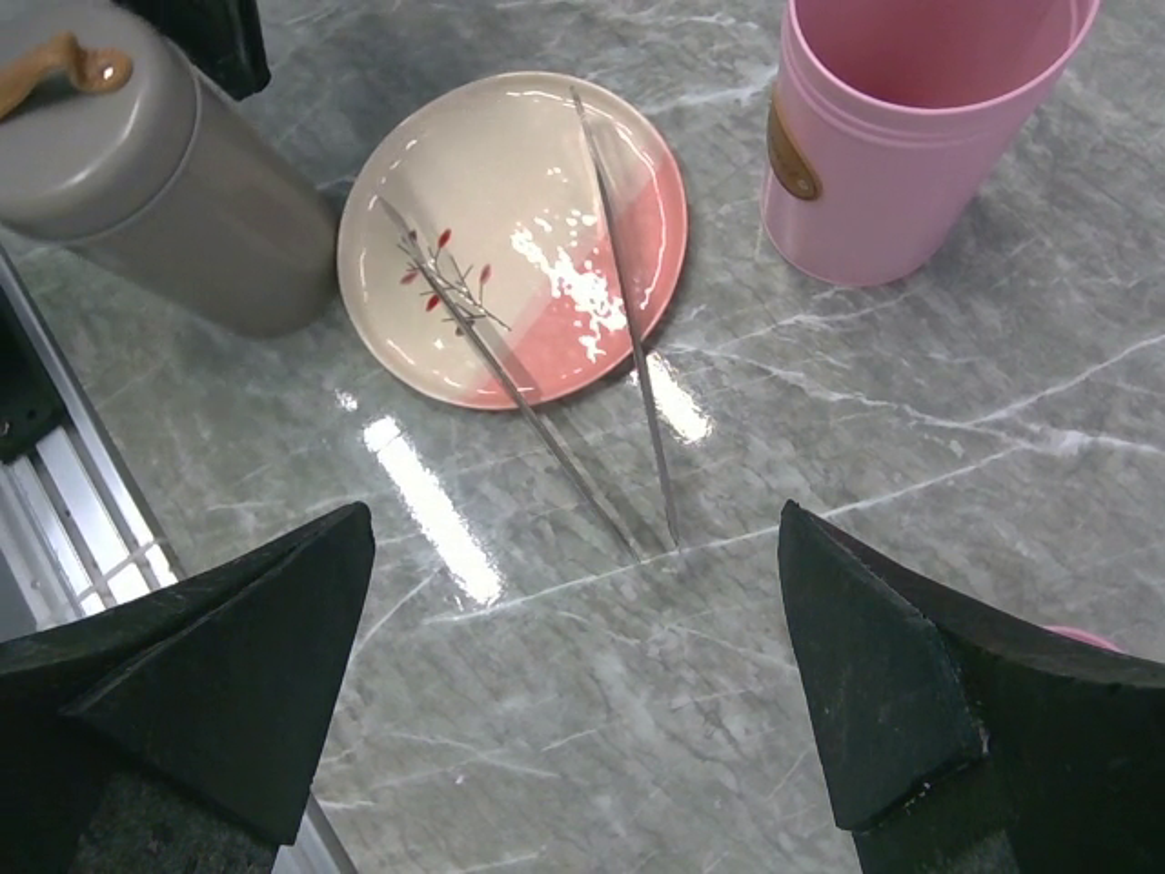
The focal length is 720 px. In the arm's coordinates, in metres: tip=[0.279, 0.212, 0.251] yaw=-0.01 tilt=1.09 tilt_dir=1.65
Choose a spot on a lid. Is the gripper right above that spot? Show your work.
Lid: pixel (86, 159)
Spot straight below the gripper: (662, 560)
Offset right in the image ≈ -0.216 m
Offset up in the image ≈ 0.153 m
Image right, in the arm's axes = (cos(yaw), sin(yaw)) = (cos(-0.01), sin(-0.01)) = (1.000, -0.010)
Image up, in the arm's axes = (-sin(yaw), cos(yaw)) = (0.010, 1.000)
Move = offset right · image right + offset up · image up = -0.216 · (1.000, -0.010) + 0.153 · (0.010, 1.000) = (-0.214, 0.155) m
Goal = tip + move = (0.279, 0.212) + (-0.214, 0.155) = (0.065, 0.367) m
Length of the move = √((-0.214)² + 0.155²) = 0.264 m
Lined up (within 0.02 m)? 0.264 ≥ 0.02, so no
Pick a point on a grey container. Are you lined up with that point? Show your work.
Grey container: pixel (142, 177)
Spot straight below the gripper: (662, 560)
Offset right in the image ≈ -0.199 m
Offset up in the image ≈ 0.150 m
Image right, in the arm's axes = (cos(yaw), sin(yaw)) = (cos(-0.01), sin(-0.01)) = (1.000, -0.010)
Image up, in the arm's axes = (-sin(yaw), cos(yaw)) = (0.010, 1.000)
Move = offset right · image right + offset up · image up = -0.199 · (1.000, -0.010) + 0.150 · (0.010, 1.000) = (-0.198, 0.152) m
Goal = tip + move = (0.279, 0.212) + (-0.198, 0.152) = (0.081, 0.364) m
Length of the move = √((-0.198)² + 0.152²) = 0.250 m
Lined up (within 0.02 m)? 0.250 ≥ 0.02, so no
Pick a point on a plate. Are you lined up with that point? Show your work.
Plate: pixel (486, 172)
Spot straight below the gripper: (662, 560)
Offset right in the image ≈ -0.101 m
Offset up in the image ≈ 0.231 m
Image right, in the arm's axes = (cos(yaw), sin(yaw)) = (cos(-0.01), sin(-0.01)) = (1.000, -0.010)
Image up, in the arm's axes = (-sin(yaw), cos(yaw)) = (0.010, 1.000)
Move = offset right · image right + offset up · image up = -0.101 · (1.000, -0.010) + 0.231 · (0.010, 1.000) = (-0.099, 0.232) m
Goal = tip + move = (0.279, 0.212) + (-0.099, 0.232) = (0.180, 0.444) m
Length of the move = √((-0.099)² + 0.232²) = 0.252 m
Lined up (within 0.02 m)? 0.252 ≥ 0.02, so no
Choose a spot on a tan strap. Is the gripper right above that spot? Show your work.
Tan strap: pixel (99, 71)
Spot straight below the gripper: (662, 560)
Offset right in the image ≈ -0.214 m
Offset up in the image ≈ 0.192 m
Image right, in the arm's axes = (cos(yaw), sin(yaw)) = (cos(-0.01), sin(-0.01)) = (1.000, -0.010)
Image up, in the arm's axes = (-sin(yaw), cos(yaw)) = (0.010, 1.000)
Move = offset right · image right + offset up · image up = -0.214 · (1.000, -0.010) + 0.192 · (0.010, 1.000) = (-0.212, 0.194) m
Goal = tip + move = (0.279, 0.212) + (-0.212, 0.194) = (0.067, 0.406) m
Length of the move = √((-0.212)² + 0.194²) = 0.287 m
Lined up (within 0.02 m)? 0.287 ≥ 0.02, so no
